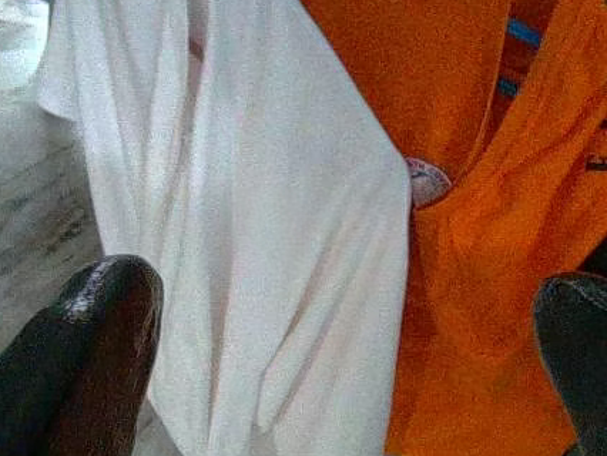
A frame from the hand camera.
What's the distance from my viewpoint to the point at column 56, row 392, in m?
About 0.064 m.
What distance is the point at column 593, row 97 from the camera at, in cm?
About 38.6 cm.
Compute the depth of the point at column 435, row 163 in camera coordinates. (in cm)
About 45.4 cm.
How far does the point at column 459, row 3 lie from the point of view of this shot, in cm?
About 42.3 cm.
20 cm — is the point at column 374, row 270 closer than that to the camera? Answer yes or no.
No.
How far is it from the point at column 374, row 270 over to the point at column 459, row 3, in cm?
About 20.6 cm.
